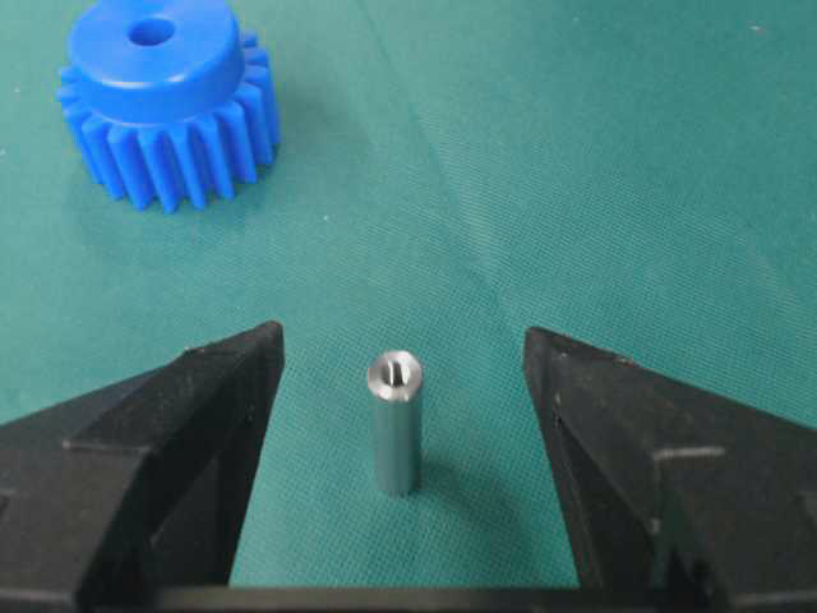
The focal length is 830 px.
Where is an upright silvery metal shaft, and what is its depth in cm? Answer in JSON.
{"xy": [392, 424], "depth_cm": 17.5}
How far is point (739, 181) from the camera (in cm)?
26.7
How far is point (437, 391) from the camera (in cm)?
22.4
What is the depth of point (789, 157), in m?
0.274
